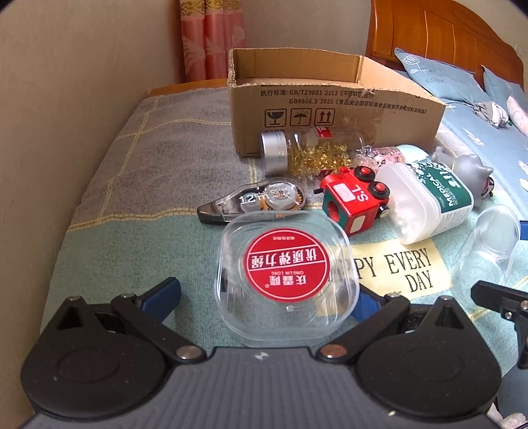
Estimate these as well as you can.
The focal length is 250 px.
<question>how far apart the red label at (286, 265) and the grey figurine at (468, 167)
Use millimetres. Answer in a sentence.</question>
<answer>The real-world distance between the red label at (286, 265) and the grey figurine at (468, 167) is approximately 220 millimetres.</answer>
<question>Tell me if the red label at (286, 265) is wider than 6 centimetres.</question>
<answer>No</answer>
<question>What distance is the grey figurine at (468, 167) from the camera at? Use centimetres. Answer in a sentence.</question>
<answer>Looking through the camera, the grey figurine at (468, 167) is about 17.9 centimetres away.</answer>
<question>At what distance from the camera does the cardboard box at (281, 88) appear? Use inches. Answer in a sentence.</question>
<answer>The camera is separated from the cardboard box at (281, 88) by 7.5 inches.</answer>
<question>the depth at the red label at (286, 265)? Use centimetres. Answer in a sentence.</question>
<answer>The red label at (286, 265) has a depth from the camera of 12.2 centimetres.</answer>
